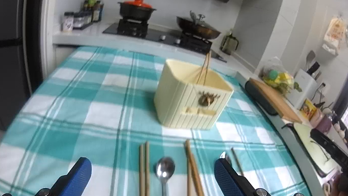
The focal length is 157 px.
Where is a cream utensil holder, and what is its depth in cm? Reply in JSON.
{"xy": [192, 97], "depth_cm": 31.9}
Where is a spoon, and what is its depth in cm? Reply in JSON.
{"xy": [165, 191], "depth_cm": 24.5}
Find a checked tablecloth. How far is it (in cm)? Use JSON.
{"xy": [92, 109], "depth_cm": 35.3}
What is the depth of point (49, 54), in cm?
62.2
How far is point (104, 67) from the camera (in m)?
0.533
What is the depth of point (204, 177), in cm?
28.5
